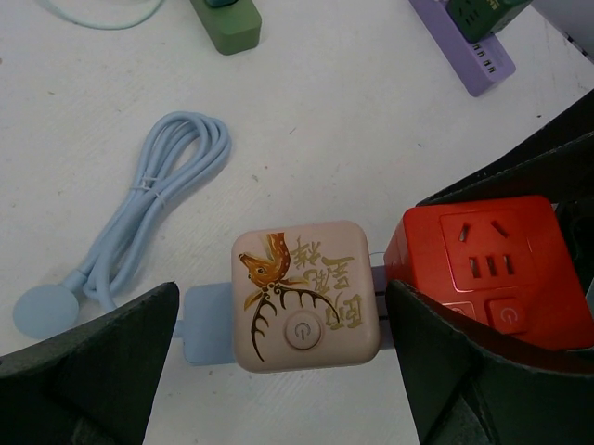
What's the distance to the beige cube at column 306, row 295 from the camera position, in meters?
That's 0.137 m.
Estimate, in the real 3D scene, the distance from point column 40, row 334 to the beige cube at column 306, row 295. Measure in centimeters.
It's about 23.5 cm.
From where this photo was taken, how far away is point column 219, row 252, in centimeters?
I'd say 31.0 cm.
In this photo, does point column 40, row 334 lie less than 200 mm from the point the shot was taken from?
no
